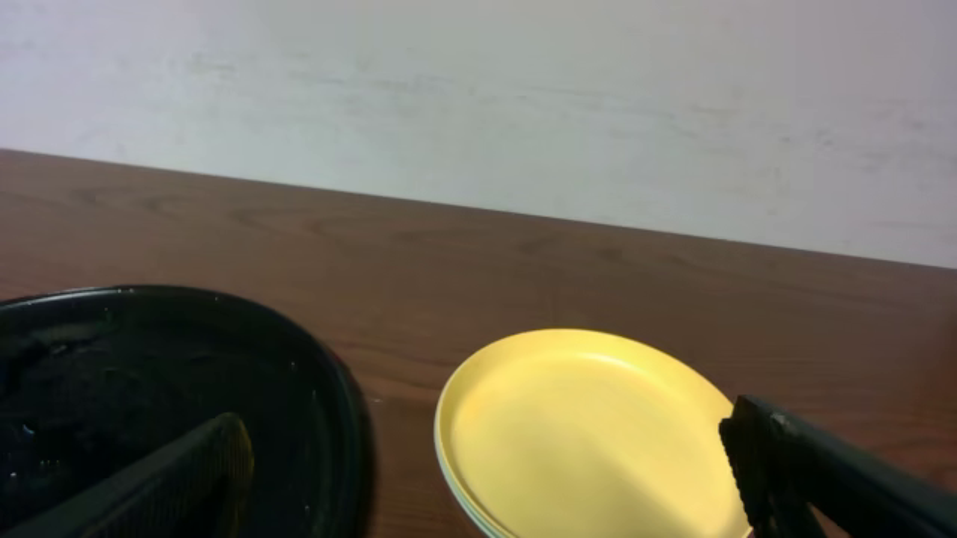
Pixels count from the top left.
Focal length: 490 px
(1) What's the along-axis gap between the gripper tips and the yellow plate at column 579, row 449?
Solution: 15.3 cm
(2) How far should the hand move laterally to line up with the yellow plate at column 579, row 449?
Solution: right 6.4 cm
